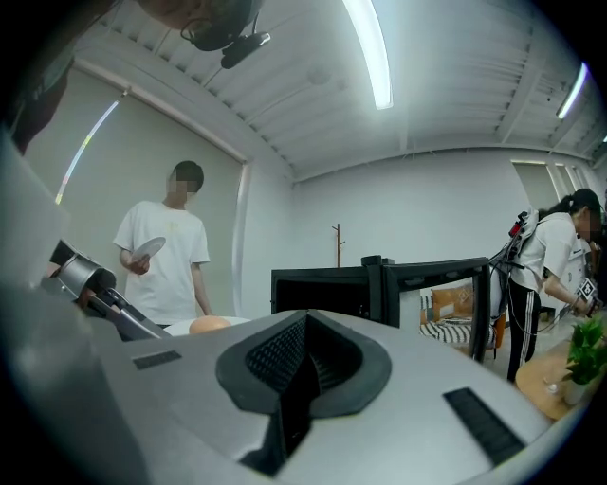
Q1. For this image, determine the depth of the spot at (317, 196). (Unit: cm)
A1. 249 centimeters.

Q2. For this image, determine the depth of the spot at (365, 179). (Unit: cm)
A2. 215 centimeters.

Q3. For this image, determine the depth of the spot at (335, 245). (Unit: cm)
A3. 214 centimeters.

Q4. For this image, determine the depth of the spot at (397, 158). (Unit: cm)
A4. 196 centimeters.

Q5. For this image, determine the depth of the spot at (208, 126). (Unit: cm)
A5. 113 centimeters.

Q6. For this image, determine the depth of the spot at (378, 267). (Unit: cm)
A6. 17 centimeters.

